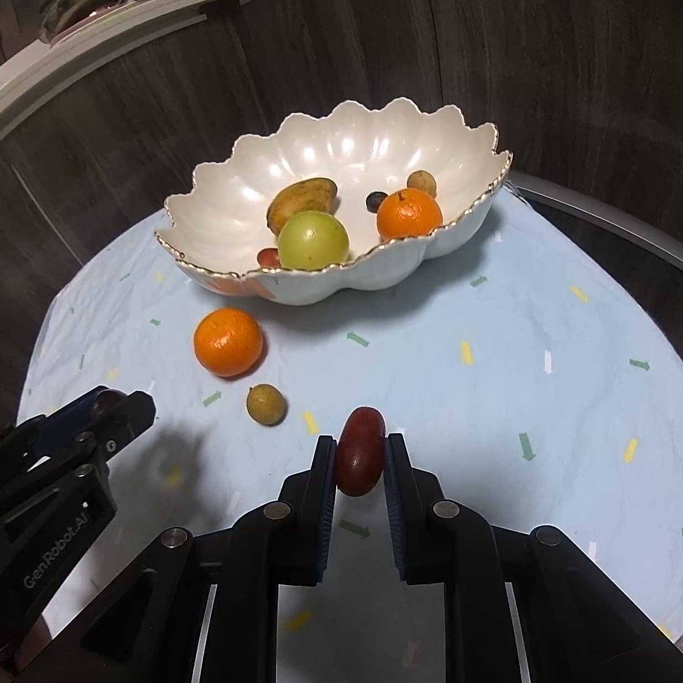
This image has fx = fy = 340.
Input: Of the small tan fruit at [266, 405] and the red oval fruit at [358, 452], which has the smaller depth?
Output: red oval fruit
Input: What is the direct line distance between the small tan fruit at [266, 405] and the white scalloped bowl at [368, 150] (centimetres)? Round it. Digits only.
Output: 29
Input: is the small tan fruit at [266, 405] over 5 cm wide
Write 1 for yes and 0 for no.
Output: 0
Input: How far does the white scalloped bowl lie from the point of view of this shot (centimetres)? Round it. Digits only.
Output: 31
